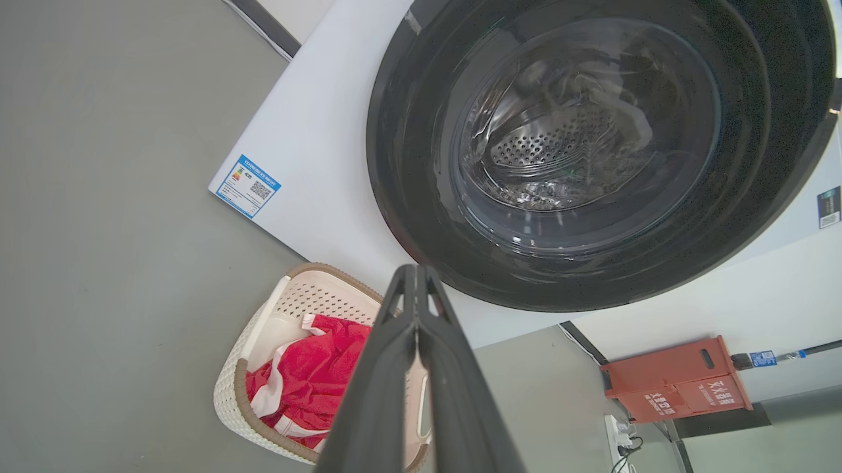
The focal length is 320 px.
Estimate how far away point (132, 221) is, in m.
0.445
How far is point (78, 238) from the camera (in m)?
0.392
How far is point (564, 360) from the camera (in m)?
1.215
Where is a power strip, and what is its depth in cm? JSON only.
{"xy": [621, 434], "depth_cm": 108.8}
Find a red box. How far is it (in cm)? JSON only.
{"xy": [677, 380], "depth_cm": 115.4}
